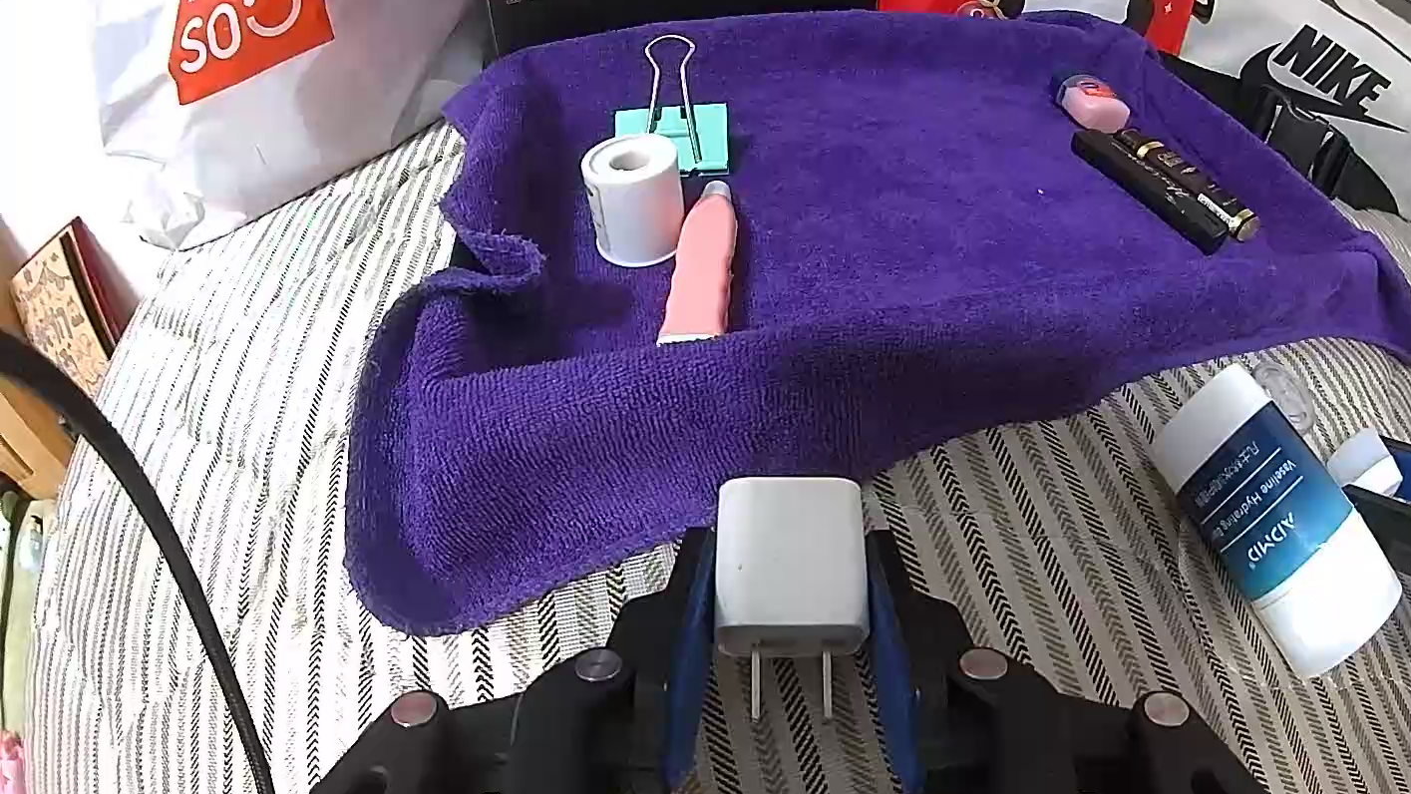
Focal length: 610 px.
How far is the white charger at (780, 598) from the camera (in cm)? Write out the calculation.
True span: about 2.6 cm
Opposite edges: (715, 598), (868, 598)
Span in the image = 868 - 715 = 153 px
Depth = focal length * true span / span in the image = 610 * 2.6 / 153 = 10.4 cm
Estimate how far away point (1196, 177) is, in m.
0.218
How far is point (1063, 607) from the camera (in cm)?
11.9
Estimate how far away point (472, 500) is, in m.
0.107
